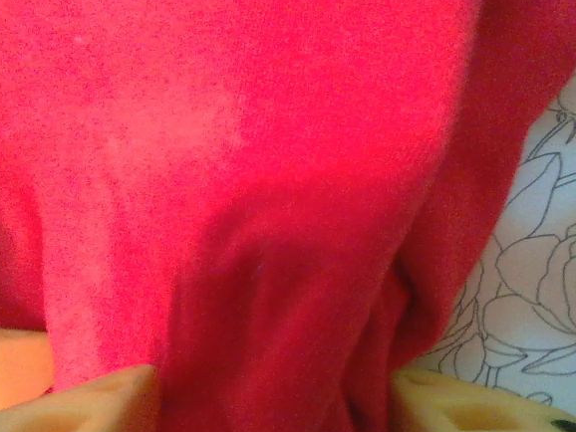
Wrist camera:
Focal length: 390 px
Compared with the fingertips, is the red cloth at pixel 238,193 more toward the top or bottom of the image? Top.
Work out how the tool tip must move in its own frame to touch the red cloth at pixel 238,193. 6 millimetres left, then 41 millimetres up, then 20 millimetres forward.
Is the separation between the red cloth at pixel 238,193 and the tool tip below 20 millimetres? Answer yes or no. No.
